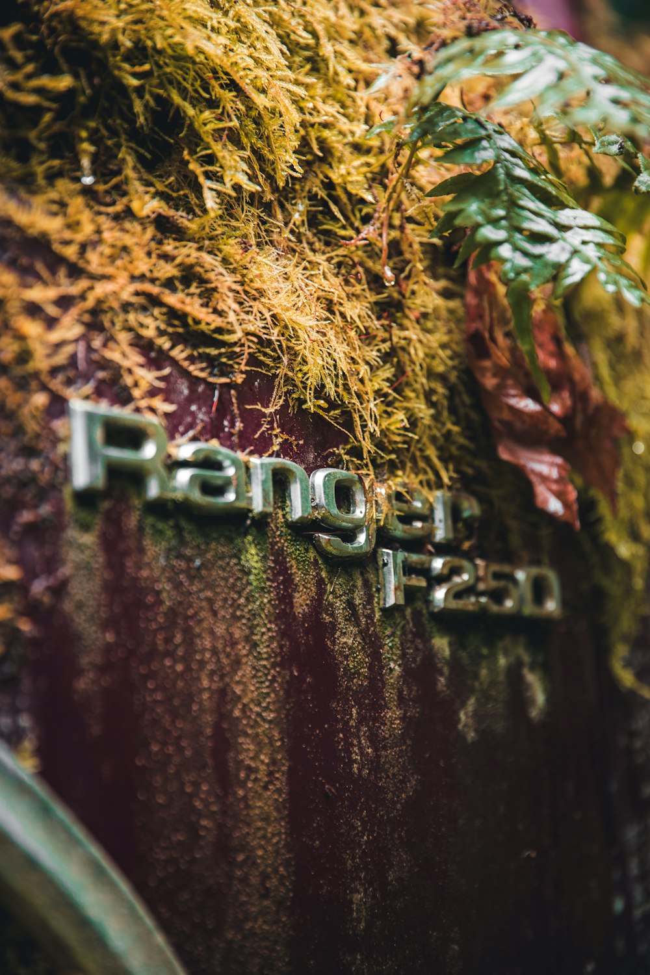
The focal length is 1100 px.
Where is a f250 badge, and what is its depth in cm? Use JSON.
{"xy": [319, 513], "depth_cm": 41.9}
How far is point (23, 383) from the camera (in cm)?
35.3
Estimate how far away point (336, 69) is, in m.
0.47
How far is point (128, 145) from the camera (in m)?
0.40
